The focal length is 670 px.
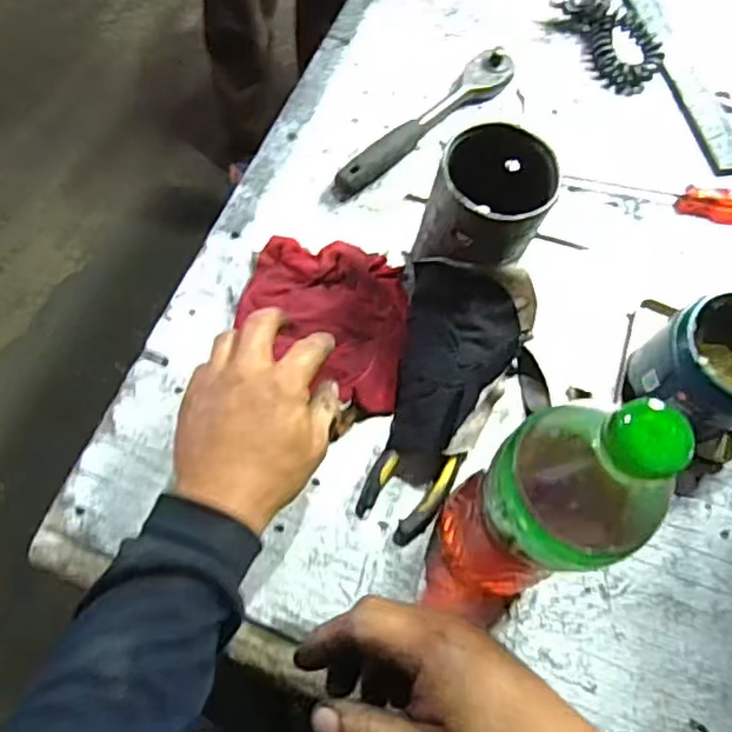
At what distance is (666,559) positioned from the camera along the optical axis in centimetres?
52.9

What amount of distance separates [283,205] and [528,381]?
0.888ft

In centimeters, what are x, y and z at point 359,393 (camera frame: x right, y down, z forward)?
(-0.7, 2.0, 52.7)

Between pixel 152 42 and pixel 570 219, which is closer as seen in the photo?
pixel 570 219

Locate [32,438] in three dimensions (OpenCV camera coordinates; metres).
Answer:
(-0.687, 0.147, 1.342)

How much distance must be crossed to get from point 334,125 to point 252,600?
44.4cm

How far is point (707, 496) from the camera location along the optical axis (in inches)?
21.67

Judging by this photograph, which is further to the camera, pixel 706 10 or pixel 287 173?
pixel 706 10

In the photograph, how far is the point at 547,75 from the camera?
0.704m

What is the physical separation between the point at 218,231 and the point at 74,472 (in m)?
0.240

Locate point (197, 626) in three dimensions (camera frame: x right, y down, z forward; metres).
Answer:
(-0.087, 0.132, 0.345)

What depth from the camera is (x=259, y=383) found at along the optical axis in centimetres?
41.2

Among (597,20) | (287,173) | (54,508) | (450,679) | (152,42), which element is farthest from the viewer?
(152,42)

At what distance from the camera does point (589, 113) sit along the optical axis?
692 millimetres

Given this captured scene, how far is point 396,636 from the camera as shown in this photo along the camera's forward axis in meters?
0.330

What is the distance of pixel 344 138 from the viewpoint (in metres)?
0.649

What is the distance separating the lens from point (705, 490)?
55.2cm

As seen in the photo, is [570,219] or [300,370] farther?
[570,219]

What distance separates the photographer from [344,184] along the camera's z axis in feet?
1.975

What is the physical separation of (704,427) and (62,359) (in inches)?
49.05

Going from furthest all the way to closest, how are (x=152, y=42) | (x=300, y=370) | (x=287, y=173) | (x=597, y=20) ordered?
(x=152, y=42)
(x=597, y=20)
(x=287, y=173)
(x=300, y=370)

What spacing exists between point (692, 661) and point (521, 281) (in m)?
0.296

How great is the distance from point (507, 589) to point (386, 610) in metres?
0.189
